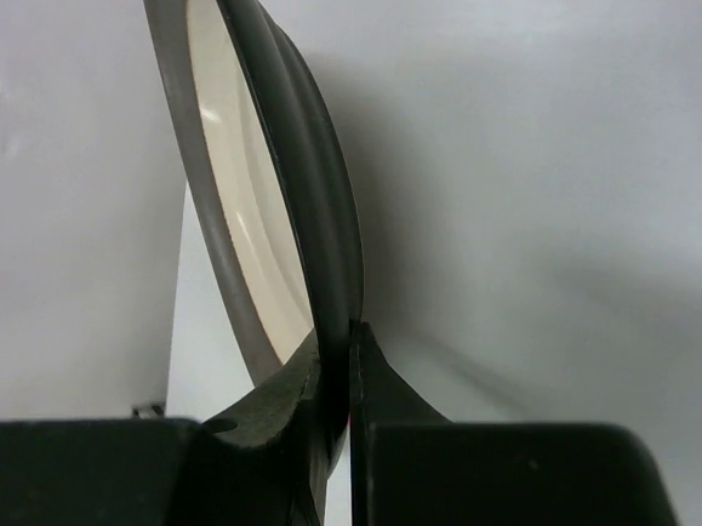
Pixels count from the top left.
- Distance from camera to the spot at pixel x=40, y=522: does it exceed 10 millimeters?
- yes
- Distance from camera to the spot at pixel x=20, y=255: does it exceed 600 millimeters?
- no
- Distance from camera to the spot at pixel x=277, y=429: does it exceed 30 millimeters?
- yes
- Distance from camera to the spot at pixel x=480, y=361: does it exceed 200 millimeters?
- no
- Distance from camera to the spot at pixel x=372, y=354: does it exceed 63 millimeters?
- yes
